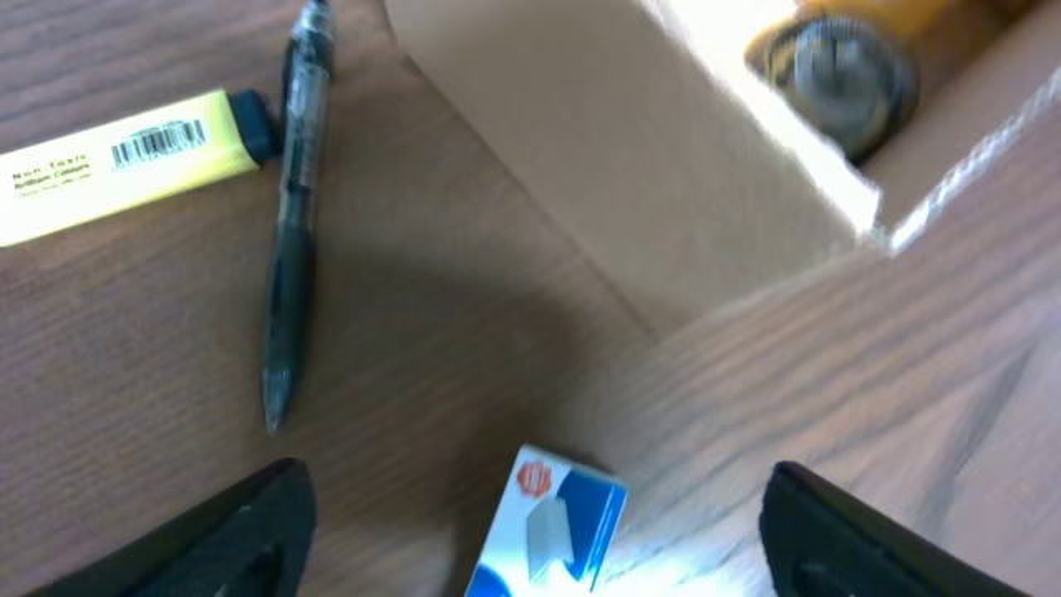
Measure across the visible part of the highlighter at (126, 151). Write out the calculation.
Real size: about 2.4 cm
Opposite edges: (117, 121), (142, 202)
Apparent size = sqrt((142 - 117)^2 + (202 - 121)^2) = 85 px
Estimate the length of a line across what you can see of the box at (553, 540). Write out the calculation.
Real size: about 2.9 cm
Opposite edges: (495, 519), (602, 558)
Apparent size = sqrt((602 - 495)^2 + (558 - 519)^2) = 114 px
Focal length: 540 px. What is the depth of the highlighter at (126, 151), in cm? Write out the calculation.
Distance = focal length * real size / apparent size = 540 * 2.4 / 85 = 15.2 cm
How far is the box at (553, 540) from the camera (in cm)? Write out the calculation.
Distance = focal length * real size / apparent size = 540 * 2.9 / 114 = 13.7 cm
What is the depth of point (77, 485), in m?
0.146
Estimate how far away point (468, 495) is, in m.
0.152
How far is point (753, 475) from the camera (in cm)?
15.8
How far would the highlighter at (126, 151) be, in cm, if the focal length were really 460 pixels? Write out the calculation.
Distance = focal length * real size / apparent size = 460 * 2.4 / 85 = 13.0 cm
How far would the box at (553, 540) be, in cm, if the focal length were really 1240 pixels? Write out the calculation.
Distance = focal length * real size / apparent size = 1240 * 2.9 / 114 = 31.5 cm
